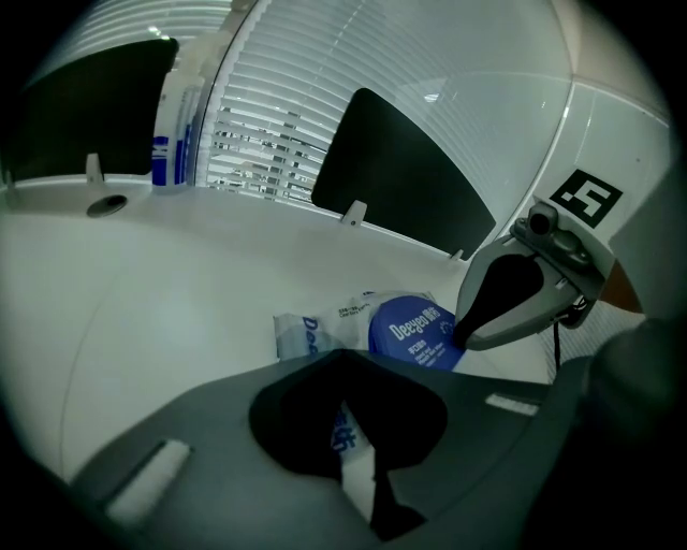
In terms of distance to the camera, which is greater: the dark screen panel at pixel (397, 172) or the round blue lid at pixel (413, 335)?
The dark screen panel
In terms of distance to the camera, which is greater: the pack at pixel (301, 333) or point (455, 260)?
Point (455, 260)
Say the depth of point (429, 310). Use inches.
5.4 in
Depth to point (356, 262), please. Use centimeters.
23.1 cm
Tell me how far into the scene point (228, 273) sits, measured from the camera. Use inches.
4.8 in
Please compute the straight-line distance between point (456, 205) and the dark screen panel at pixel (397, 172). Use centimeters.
25.6 cm
